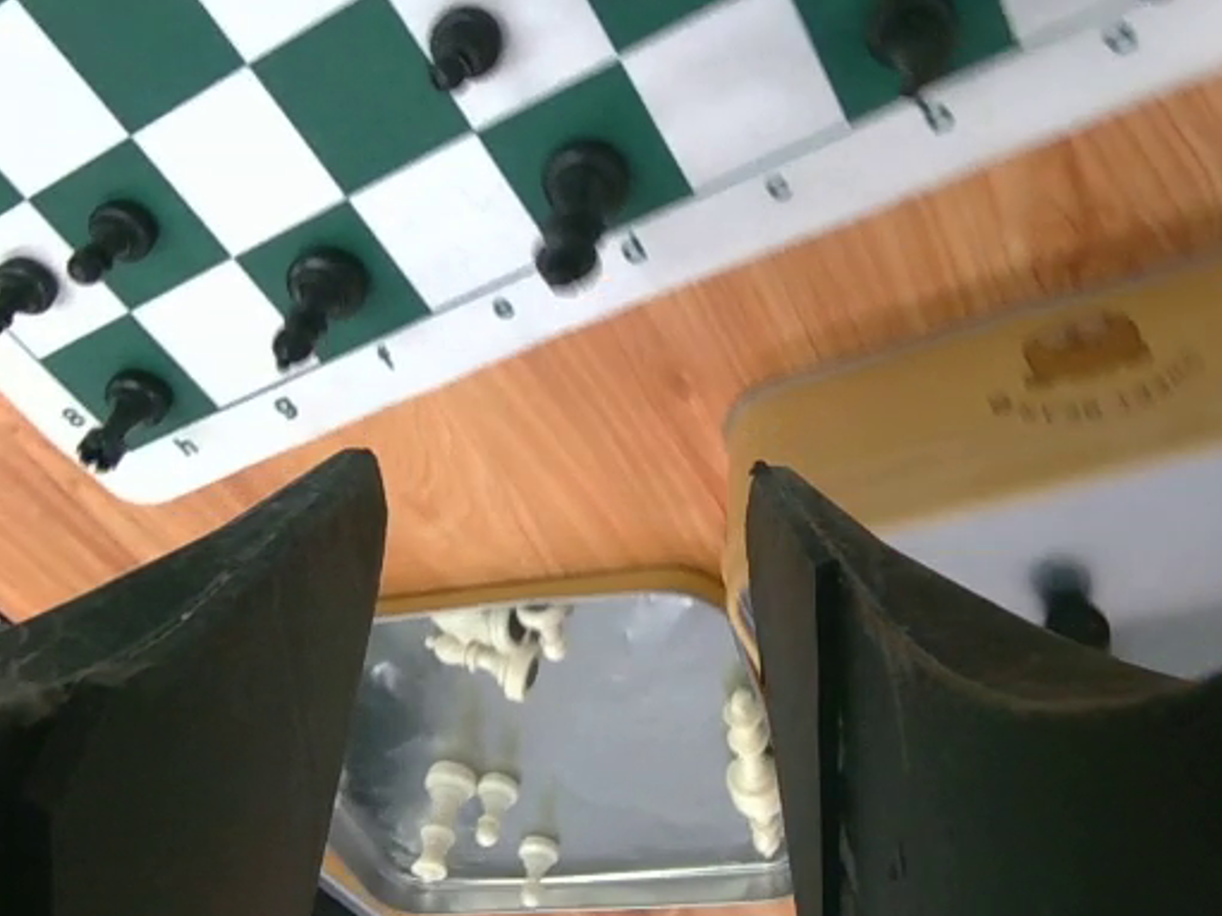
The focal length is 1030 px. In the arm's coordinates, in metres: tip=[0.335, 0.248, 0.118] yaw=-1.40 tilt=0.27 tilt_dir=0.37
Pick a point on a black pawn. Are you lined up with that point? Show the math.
Black pawn: pixel (326, 273)
Where the gripper would land: (602, 182)
Offset right in the picture ≈ -0.069 m
Offset up in the picture ≈ -0.028 m
Picture right, in the arm's axes = (cos(yaw), sin(yaw)) = (cos(-1.40), sin(-1.40)) = (0.170, -0.985)
Picture up, in the arm's axes = (-sin(yaw), cos(yaw)) = (0.985, 0.170)
Move = offset right × picture right + offset up × picture up = -0.069 × (0.170, -0.985) + (-0.028) × (0.985, 0.170) = (-0.039, 0.063) m
Target = tip + move = (0.335, 0.248) + (-0.039, 0.063) = (0.296, 0.311) m
Length of the move = √((-0.039)² + 0.063²) = 0.074 m
Lined up (within 0.02 m)? 0.074 ≥ 0.02, so no
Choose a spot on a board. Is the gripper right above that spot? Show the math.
Board: pixel (17, 1)
Where the gripper would land: (602, 182)
Offset right in the picture ≈ -0.129 m
Offset up in the picture ≈ 0.037 m
Picture right, in the arm's axes = (cos(yaw), sin(yaw)) = (cos(-1.40), sin(-1.40)) = (0.170, -0.985)
Picture up, in the arm's axes = (-sin(yaw), cos(yaw)) = (0.985, 0.170)
Move = offset right × picture right + offset up × picture up = -0.129 × (0.170, -0.985) + 0.037 × (0.985, 0.170) = (0.015, 0.133) m
Target = tip + move = (0.335, 0.248) + (0.015, 0.133) = (0.350, 0.381) m
Length of the move = √(0.015² + 0.133²) = 0.134 m
Lined up (within 0.02 m)? 0.134 ≥ 0.02, so no
